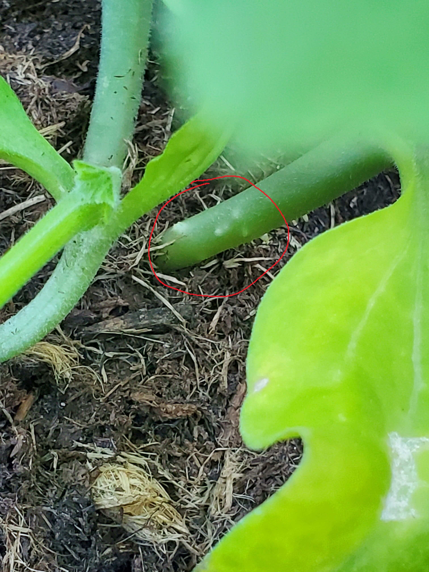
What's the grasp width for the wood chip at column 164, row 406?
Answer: 0.5 centimeters
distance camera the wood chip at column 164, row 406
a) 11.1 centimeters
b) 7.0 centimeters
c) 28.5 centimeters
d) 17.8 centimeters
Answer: c
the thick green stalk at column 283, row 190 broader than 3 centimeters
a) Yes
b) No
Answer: b
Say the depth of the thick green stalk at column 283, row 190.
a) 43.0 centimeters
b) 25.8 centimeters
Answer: b
